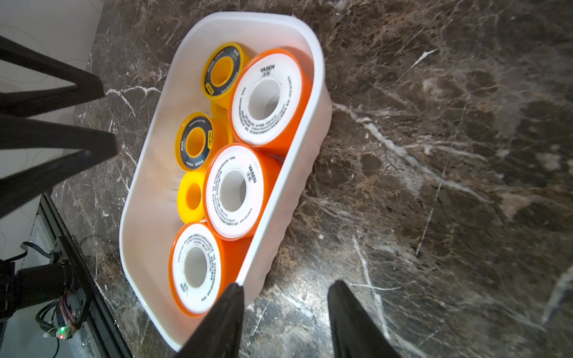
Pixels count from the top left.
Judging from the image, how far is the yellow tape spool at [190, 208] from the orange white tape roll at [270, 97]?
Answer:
14.4 centimetres
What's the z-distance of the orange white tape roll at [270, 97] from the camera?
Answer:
16.4 centimetres
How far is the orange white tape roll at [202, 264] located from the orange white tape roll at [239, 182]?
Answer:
7.6 centimetres
